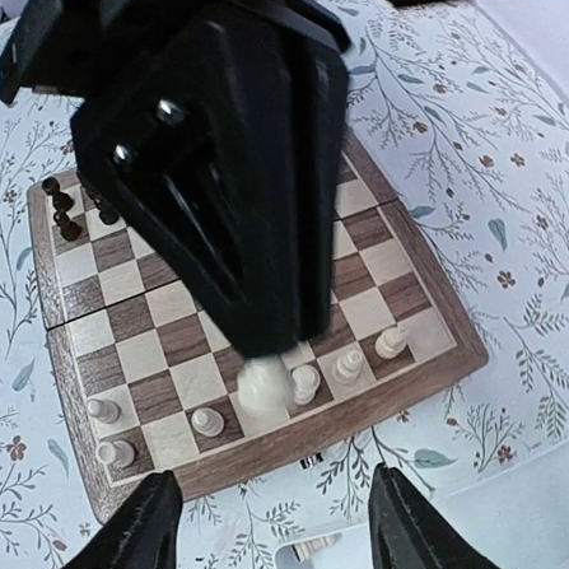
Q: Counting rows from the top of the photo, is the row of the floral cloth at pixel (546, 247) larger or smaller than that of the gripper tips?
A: The row number is smaller for the floral cloth at pixel (546, 247).
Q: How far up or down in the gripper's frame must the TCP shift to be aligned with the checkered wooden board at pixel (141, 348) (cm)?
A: Shift 8.1 cm down.
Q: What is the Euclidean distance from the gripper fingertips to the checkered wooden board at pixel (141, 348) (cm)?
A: My estimate: 20.7 cm.
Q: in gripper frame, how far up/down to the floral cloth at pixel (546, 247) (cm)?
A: Go 3.9 cm down.
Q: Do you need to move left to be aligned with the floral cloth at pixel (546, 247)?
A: No.
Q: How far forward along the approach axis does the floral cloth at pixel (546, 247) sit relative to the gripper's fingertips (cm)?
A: Approximately 25.1 cm.
